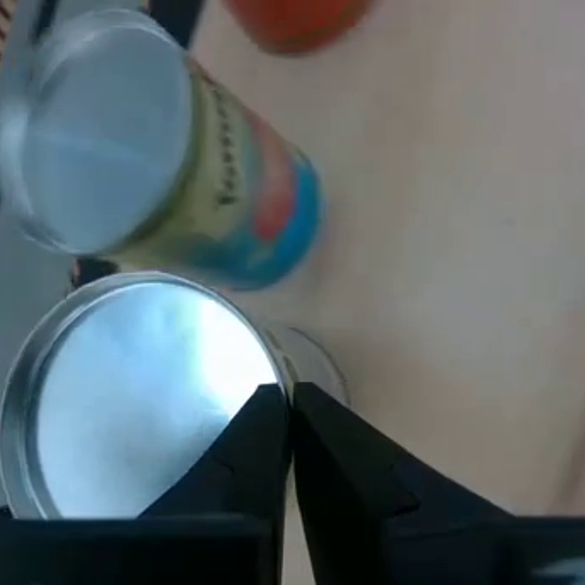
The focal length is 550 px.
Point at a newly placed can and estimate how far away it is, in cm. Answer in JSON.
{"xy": [156, 179], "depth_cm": 13.9}
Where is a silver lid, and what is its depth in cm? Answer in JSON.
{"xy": [96, 127], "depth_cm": 15.1}
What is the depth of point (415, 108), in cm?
20.5
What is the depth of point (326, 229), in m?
0.216
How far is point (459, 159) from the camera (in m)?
0.196
